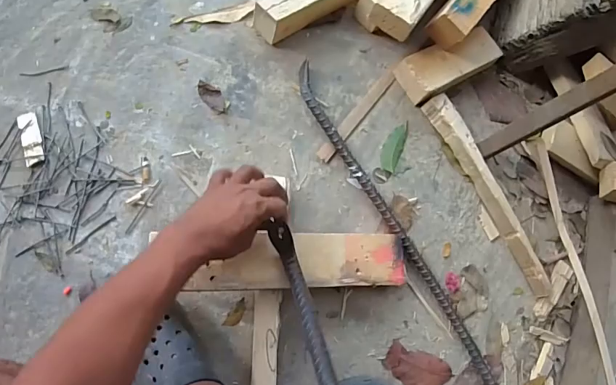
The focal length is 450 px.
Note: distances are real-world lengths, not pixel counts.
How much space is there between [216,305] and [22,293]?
311 millimetres

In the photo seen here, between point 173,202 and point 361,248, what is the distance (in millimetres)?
294

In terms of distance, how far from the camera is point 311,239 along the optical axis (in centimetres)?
63.1

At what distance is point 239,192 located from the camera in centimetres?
51.9

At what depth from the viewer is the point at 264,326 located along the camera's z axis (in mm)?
617

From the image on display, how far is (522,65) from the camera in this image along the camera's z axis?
85.8 cm

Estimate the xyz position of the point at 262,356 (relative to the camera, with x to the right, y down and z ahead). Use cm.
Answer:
(-6.3, 23.1, 60.2)

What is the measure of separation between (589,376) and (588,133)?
18.01 inches

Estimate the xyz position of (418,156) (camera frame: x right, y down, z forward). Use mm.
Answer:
(197, -68, 781)

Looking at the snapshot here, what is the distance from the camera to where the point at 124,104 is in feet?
2.245

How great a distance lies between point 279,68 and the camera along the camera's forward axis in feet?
2.518

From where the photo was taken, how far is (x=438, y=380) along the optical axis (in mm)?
684

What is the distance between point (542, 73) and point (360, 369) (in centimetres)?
75.5

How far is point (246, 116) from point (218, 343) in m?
0.365

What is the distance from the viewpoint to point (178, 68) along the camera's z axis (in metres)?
0.722

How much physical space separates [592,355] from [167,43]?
959 millimetres

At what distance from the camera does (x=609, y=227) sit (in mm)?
746

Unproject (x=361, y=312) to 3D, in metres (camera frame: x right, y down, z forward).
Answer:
(0.087, 0.188, 0.690)
